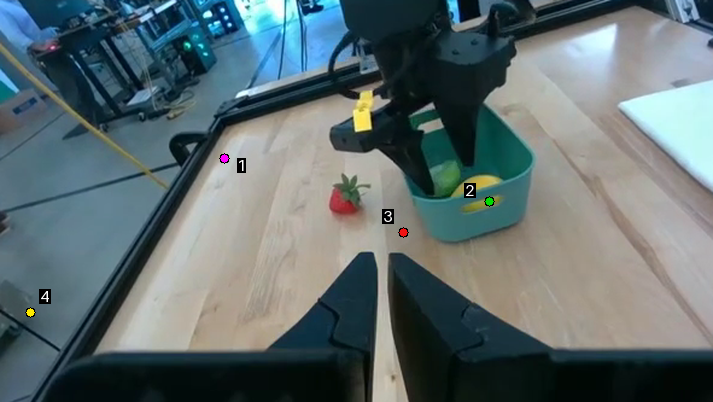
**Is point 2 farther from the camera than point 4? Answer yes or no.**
No

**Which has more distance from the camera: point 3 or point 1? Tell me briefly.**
Farther: point 1

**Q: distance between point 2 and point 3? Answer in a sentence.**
The distance is about 9.4 cm.

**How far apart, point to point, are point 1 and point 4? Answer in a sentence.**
The distance is about 197.0 cm.

